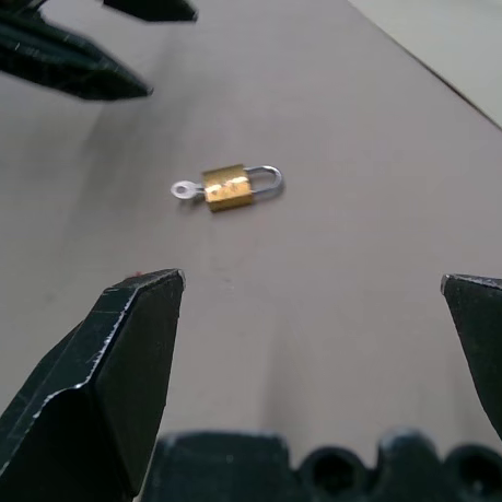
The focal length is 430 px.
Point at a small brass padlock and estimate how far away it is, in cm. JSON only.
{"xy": [226, 188], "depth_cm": 21.6}
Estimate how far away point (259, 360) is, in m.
0.17
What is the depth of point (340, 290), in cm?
18.6
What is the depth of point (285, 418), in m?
0.15
